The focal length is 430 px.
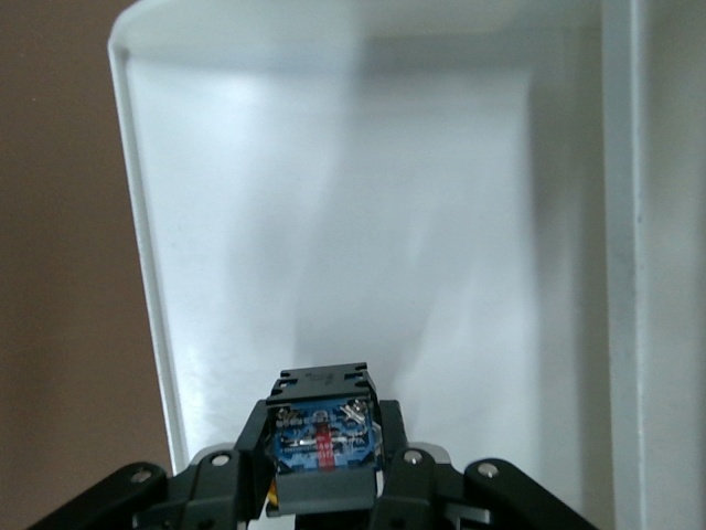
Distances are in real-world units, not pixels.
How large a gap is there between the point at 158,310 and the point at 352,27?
0.483 feet

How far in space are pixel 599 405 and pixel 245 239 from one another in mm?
187

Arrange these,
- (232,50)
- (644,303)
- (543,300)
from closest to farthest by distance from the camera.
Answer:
(644,303) → (232,50) → (543,300)

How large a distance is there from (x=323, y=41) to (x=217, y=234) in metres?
0.09

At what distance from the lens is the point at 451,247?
19.3 cm

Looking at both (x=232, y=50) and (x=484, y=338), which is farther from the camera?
(x=484, y=338)

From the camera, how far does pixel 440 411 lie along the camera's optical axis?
205 mm

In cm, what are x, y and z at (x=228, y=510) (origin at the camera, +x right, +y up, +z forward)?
(-2.7, -5.1, 8.9)

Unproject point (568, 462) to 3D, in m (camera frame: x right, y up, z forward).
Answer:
(0.106, -0.097, 0.211)

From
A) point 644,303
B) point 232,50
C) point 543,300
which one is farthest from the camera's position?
point 543,300

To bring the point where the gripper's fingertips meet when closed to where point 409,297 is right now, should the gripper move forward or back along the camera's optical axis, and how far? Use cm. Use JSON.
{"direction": "forward", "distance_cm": 3.1}

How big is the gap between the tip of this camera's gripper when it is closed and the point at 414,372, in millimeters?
54

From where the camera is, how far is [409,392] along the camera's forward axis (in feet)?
0.66

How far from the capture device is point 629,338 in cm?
15.1

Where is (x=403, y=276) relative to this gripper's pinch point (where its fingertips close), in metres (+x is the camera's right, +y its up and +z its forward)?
(0.032, 0.055, 0.029)

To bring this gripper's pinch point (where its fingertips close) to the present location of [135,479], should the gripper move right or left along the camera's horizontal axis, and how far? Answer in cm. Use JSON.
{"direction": "left", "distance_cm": 4.4}

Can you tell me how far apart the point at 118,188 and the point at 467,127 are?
0.529 ft

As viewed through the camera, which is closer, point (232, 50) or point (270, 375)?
point (232, 50)

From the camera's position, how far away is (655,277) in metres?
0.14

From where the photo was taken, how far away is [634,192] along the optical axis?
140 mm

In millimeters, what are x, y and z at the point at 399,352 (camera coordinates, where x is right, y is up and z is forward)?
(21, -40, 199)

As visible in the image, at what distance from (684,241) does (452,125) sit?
97 millimetres

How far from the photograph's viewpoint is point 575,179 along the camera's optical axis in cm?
19.2

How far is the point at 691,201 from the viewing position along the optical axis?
14.1 centimetres

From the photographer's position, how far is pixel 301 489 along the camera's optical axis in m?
0.13

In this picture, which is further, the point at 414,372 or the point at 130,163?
the point at 414,372

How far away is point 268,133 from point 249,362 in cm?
10.4
